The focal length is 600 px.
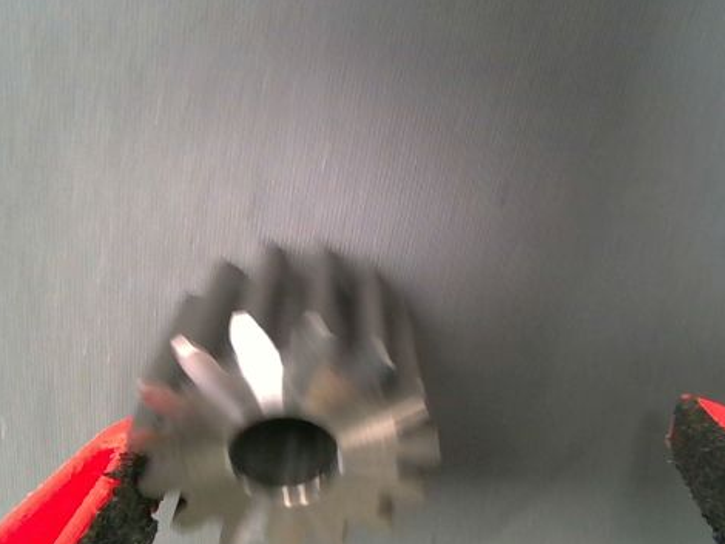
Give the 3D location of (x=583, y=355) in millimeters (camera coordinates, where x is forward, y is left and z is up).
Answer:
(104, -39, -15)

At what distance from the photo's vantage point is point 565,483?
117 mm

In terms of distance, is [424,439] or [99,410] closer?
[424,439]

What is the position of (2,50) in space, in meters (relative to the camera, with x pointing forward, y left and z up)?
(0.081, 0.049, 0.030)

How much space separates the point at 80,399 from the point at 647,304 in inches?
3.93

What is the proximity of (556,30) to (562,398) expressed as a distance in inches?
2.49

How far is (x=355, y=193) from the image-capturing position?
0.299ft

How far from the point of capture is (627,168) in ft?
0.298

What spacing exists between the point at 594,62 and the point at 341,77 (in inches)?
1.42

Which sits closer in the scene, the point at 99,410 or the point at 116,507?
the point at 116,507

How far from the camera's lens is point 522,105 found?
86mm

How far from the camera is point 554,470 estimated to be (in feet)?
0.379

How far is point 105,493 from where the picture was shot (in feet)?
0.248

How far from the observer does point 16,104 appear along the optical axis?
8.4 centimetres

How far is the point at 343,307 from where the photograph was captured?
0.088m

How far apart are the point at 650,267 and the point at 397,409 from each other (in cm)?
5.1

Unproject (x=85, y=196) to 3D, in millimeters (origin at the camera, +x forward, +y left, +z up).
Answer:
(90, 42, 11)

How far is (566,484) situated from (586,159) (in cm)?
6.6

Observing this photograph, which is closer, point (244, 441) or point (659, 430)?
point (244, 441)

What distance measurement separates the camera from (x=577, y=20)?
0.269 ft

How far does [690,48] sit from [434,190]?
0.136 feet
